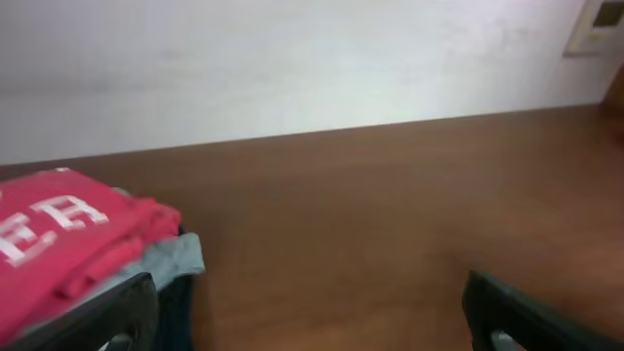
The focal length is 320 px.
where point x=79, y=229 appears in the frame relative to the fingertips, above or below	above
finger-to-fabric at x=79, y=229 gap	9.8 inches
